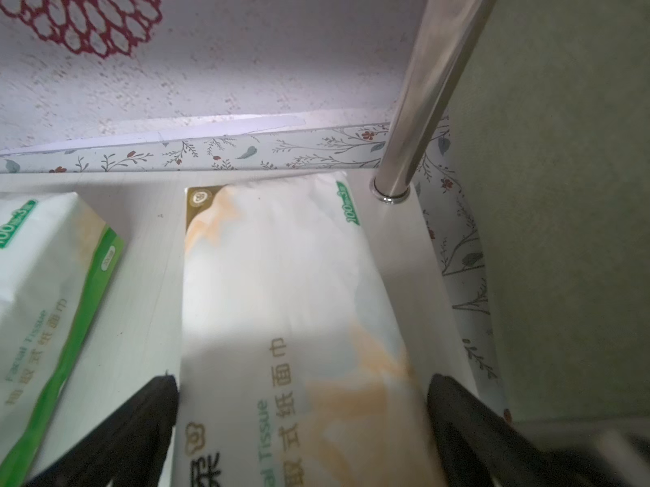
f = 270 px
Is the shelved white pack at (275, 273) sitting left or right of the fingertips? Tell me briefly.
Hmm, left.
fingers -> the chrome leg at (421, 106): lateral, vertical, depth, in mm? Reply in plain English.
About 66 millimetres to the right, 82 millimetres up and 106 millimetres forward.
Would moving the gripper 40 millimetres in its pointing direction leave it still before the shelved white pack at (275, 273)?
no
